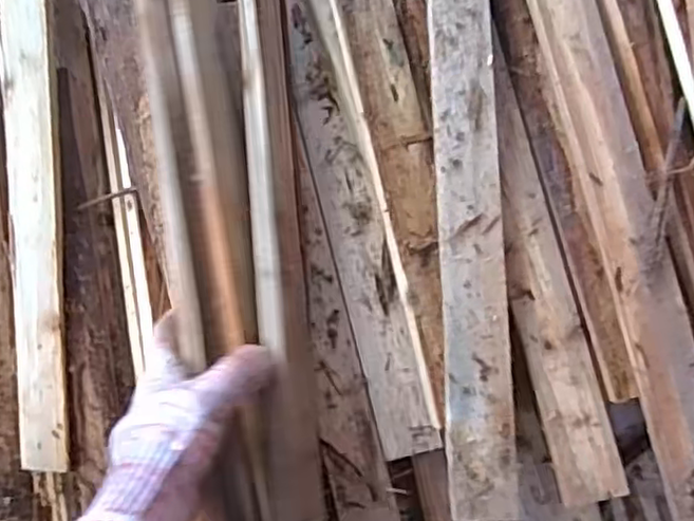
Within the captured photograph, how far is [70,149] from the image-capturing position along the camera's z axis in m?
0.56

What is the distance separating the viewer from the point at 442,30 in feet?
1.60

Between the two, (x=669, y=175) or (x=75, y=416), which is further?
(x=75, y=416)

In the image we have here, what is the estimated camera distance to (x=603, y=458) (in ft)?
1.56

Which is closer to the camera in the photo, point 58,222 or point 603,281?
point 603,281

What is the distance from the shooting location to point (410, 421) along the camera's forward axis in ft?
1.62

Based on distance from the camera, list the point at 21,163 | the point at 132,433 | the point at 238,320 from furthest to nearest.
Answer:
the point at 21,163 → the point at 238,320 → the point at 132,433

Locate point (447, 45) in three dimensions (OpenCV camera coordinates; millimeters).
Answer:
(68, -149, 486)

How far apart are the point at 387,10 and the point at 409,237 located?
0.16m

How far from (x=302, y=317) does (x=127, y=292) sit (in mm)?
186

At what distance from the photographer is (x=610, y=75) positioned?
0.49m

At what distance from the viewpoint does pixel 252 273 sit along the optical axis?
460 millimetres

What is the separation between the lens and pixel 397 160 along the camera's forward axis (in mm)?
482

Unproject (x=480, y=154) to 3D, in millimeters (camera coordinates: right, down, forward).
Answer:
(88, -72, 478)

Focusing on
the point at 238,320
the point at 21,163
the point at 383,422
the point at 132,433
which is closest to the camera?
the point at 132,433

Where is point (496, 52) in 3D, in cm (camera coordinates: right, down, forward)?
(10.4, -14.8, 50.1)

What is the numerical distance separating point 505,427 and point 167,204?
260 millimetres

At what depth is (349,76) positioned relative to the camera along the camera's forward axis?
1.614 feet

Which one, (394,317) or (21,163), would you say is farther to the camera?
(21,163)

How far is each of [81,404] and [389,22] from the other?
0.39 metres

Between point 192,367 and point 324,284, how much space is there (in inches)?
4.42

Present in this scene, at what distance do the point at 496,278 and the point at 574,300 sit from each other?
0.06m

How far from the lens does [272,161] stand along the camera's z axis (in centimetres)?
46.0
